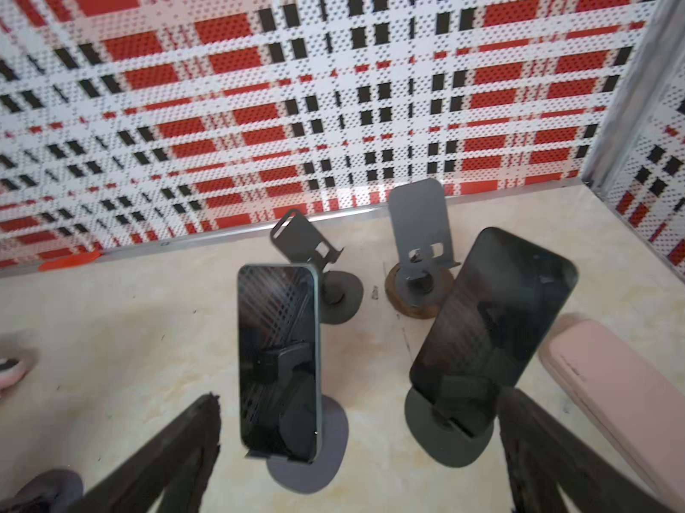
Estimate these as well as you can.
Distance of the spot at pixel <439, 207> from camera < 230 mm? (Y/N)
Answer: N
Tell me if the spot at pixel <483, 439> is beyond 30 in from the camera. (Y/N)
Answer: N
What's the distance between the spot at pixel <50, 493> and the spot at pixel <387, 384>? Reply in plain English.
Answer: The spot at pixel <387, 384> lies at a distance from the spot at pixel <50, 493> of about 35.3 cm.
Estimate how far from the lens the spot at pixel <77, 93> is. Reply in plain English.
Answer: The estimated depth of the spot at pixel <77, 93> from the camera is 40.8 cm.
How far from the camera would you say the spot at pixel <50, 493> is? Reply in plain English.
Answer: The range from the camera to the spot at pixel <50, 493> is 31.1 cm.
